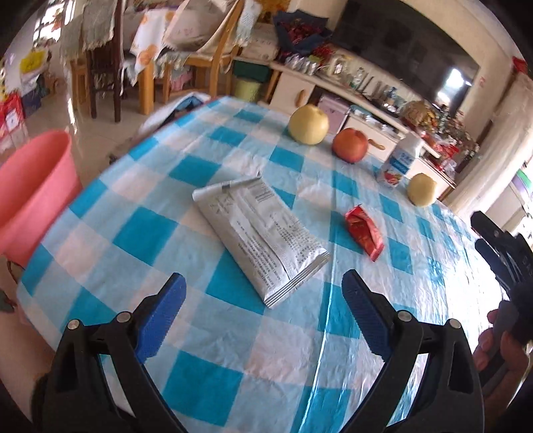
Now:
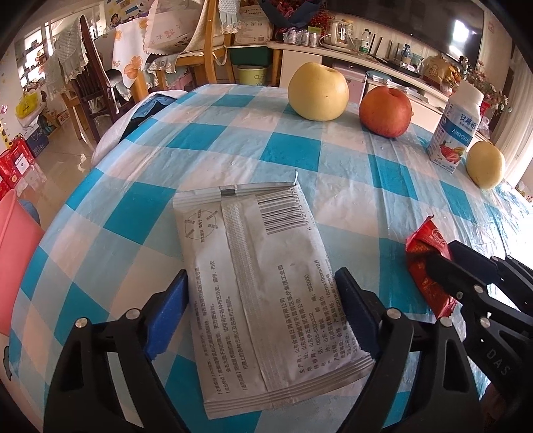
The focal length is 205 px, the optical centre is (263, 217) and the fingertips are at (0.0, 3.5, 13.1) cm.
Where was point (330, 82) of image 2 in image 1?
[318, 121]
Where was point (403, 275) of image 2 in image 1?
[344, 231]
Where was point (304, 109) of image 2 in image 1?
[297, 135]
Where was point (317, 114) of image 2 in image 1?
[305, 139]
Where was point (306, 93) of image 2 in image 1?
[301, 125]
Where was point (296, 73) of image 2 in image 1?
[298, 111]
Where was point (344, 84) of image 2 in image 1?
[327, 123]
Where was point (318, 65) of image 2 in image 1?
[312, 108]
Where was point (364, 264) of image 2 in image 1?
[321, 219]
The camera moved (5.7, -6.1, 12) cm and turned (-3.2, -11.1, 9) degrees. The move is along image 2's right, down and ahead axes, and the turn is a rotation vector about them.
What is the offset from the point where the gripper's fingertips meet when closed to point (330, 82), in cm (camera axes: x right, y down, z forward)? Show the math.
Same point in image 1: (318, 121)
Lens distortion: too large to triangulate
Depth by eye ≈ 19.0 cm
Right of the camera ≈ 7.8 cm
Down from the camera ≈ -15.7 cm
Offset = (right, down, depth) − fingertips = (7.8, -15.7, 19.0) − (0.0, 3.5, 13.1) = (7.8, -19.2, 5.9) cm
Between the fingers? no
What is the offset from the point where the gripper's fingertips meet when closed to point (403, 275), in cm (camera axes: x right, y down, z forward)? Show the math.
Same point in image 1: (344, 231)
Lens distortion: too large to triangulate
Depth by eye ≈ 11.9 cm
Right of the camera ≈ 10.2 cm
Down from the camera ≈ 4.2 cm
Offset = (right, down, depth) − fingertips = (10.2, 4.2, 11.9) − (0.0, 3.5, 13.1) = (10.2, 0.7, -1.2) cm
Between the fingers? no
